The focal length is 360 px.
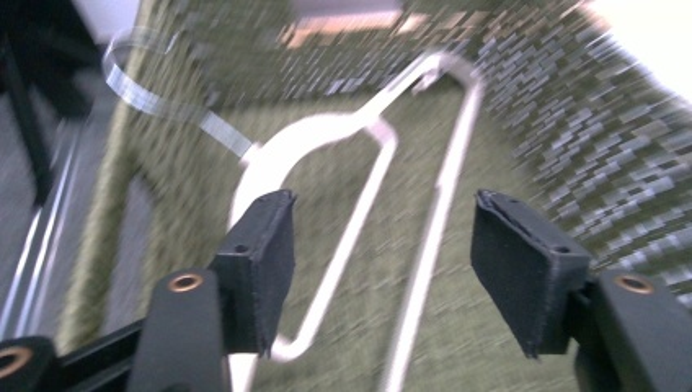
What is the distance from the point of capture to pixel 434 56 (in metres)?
0.312

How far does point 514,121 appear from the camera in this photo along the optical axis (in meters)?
0.287

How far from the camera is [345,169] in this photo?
11.02 inches

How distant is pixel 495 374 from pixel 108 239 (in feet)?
0.674

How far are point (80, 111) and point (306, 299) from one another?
4.162 ft

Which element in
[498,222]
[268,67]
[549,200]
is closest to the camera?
[498,222]

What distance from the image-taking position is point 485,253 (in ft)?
0.305

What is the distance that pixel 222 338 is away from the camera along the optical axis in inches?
2.12

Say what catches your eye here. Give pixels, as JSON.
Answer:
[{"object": "hanger", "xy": [327, 134]}]

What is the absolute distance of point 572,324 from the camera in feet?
0.226

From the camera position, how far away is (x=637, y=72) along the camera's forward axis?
0.590ft

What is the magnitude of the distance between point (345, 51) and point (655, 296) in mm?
273

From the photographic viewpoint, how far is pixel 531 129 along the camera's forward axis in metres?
0.269

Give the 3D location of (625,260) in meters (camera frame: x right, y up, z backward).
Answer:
(0.161, -0.037, -0.203)

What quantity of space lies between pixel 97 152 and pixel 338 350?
1.199 metres

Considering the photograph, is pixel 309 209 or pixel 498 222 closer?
pixel 498 222

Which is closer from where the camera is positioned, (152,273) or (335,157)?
(152,273)

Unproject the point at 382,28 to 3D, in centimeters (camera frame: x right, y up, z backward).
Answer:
(2.9, 13.4, -28.1)
